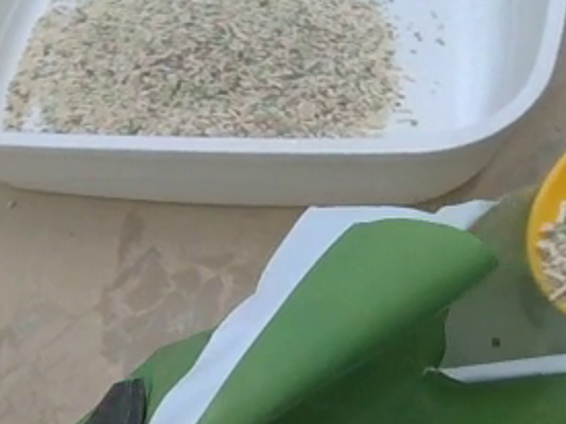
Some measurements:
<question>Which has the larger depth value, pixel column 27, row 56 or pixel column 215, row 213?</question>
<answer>Pixel column 27, row 56</answer>
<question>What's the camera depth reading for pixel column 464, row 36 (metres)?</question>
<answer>Around 0.488m</answer>
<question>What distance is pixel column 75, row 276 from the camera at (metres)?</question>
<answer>Around 0.441m</answer>
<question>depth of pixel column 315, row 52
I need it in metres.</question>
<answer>Around 0.490m</answer>
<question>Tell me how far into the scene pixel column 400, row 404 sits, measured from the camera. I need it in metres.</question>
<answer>Around 0.156m</answer>
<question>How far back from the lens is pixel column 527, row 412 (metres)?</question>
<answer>Around 0.176m</answer>
